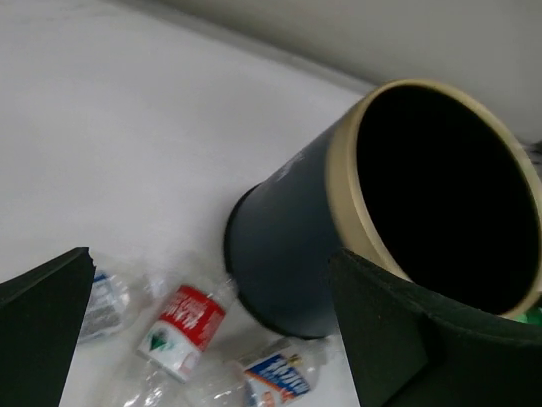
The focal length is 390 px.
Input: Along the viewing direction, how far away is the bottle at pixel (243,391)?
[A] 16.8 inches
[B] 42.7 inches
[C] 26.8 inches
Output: [A] 16.8 inches
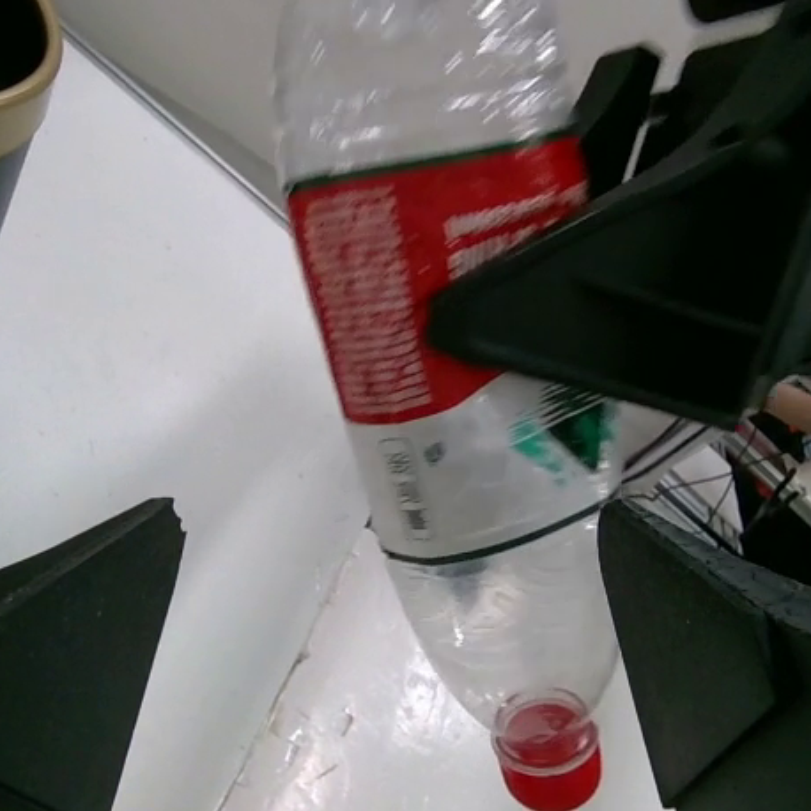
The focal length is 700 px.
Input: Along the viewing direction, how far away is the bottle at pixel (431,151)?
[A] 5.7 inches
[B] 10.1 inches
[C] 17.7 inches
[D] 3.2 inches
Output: [A] 5.7 inches
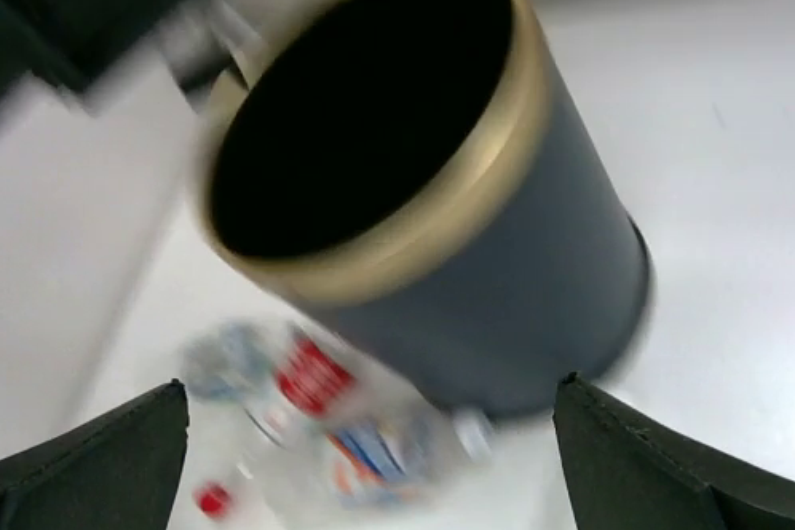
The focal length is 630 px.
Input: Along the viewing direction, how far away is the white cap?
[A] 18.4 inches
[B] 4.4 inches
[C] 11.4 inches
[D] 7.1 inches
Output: [A] 18.4 inches
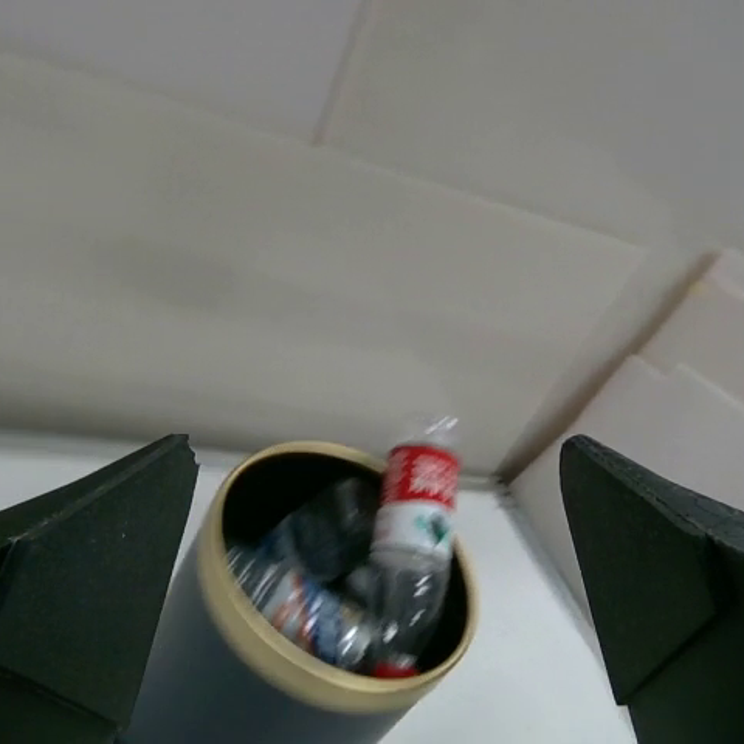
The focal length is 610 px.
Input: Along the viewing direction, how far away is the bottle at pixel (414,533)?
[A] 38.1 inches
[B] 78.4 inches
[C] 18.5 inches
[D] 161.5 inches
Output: [C] 18.5 inches
